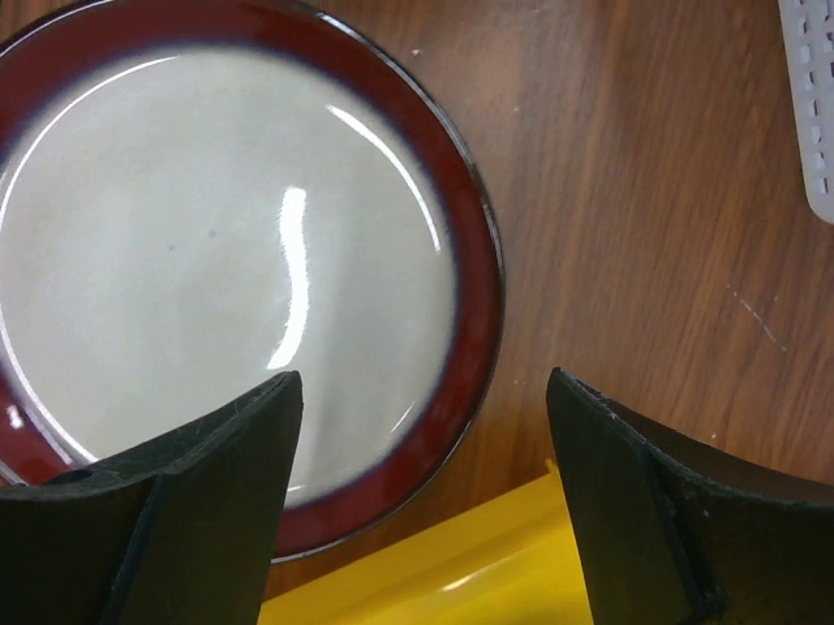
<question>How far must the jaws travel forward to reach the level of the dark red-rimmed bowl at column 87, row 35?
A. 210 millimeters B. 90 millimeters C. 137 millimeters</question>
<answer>B. 90 millimeters</answer>
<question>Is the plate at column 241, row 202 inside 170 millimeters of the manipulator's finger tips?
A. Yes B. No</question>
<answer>A. Yes</answer>
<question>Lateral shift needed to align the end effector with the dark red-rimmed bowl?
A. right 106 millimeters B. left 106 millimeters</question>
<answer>B. left 106 millimeters</answer>
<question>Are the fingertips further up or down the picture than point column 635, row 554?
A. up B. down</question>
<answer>A. up</answer>
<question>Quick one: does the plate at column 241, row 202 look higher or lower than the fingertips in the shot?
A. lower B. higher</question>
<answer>B. higher</answer>
